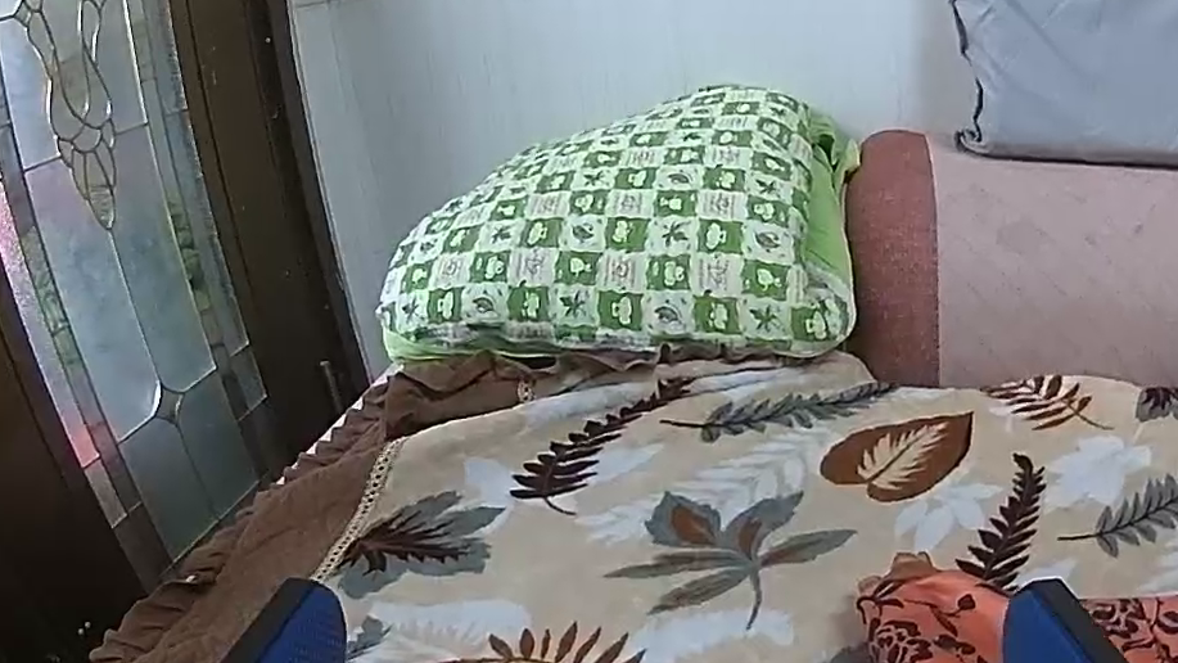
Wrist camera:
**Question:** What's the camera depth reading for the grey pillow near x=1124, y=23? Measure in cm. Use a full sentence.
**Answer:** Looking through the camera, the grey pillow near x=1124, y=23 is about 75.7cm away.

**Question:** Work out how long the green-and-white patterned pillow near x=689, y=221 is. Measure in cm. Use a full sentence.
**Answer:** From one end to the other, the green-and-white patterned pillow near x=689, y=221 is roughly 49.0cm.

